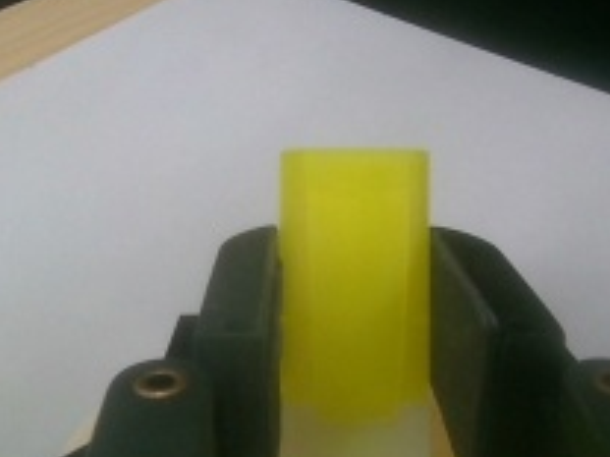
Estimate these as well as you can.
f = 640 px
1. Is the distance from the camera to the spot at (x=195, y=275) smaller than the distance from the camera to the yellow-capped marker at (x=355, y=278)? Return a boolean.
false
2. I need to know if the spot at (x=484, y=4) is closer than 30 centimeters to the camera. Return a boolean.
false
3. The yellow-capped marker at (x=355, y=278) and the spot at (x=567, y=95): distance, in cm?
around 35.9 centimeters
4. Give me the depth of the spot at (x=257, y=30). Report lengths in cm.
around 41.9 centimeters
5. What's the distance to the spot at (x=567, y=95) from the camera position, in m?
around 0.396 meters
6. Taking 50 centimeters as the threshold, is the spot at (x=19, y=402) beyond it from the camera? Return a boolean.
false
